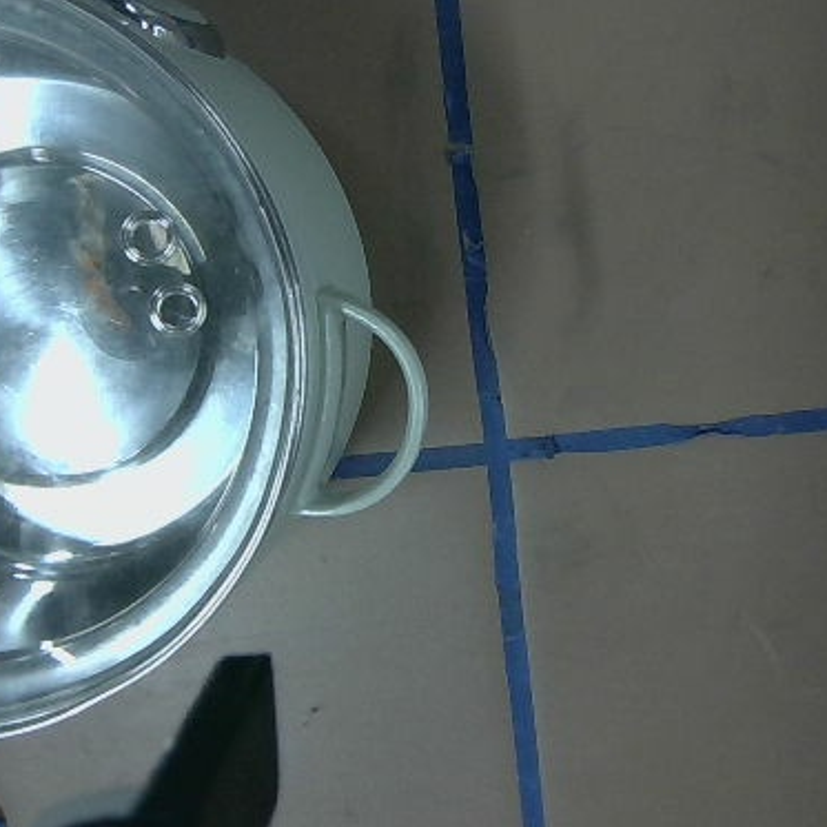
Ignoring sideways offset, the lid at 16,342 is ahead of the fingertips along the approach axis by 24.7 cm.
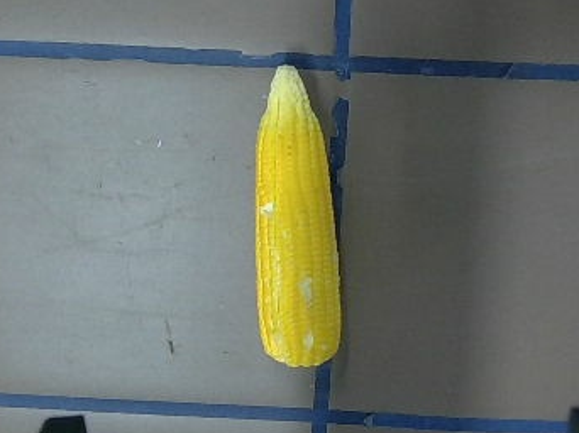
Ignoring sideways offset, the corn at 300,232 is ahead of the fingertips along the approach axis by 29.7 cm.
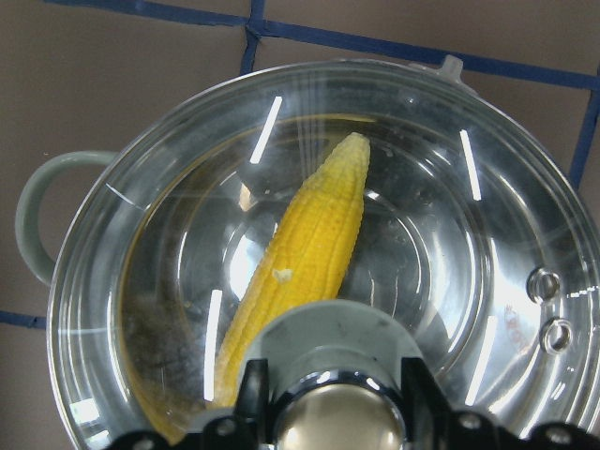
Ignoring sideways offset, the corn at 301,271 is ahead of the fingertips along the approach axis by 7.0 cm.
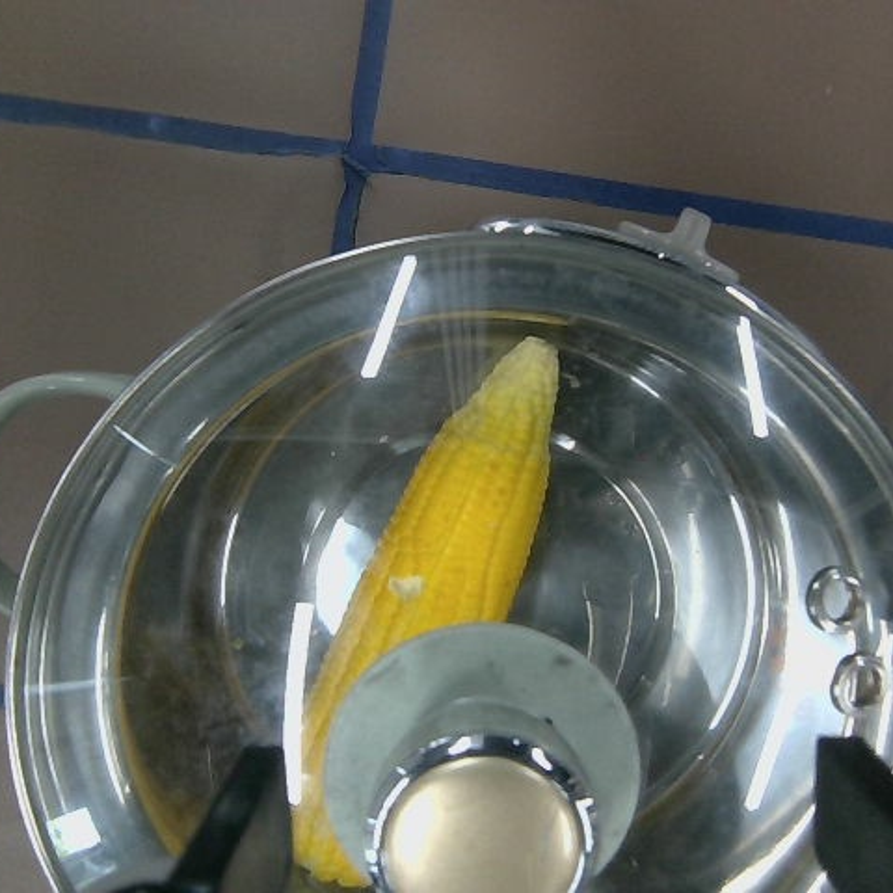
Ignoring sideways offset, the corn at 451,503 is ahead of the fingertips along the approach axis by 10.2 cm.
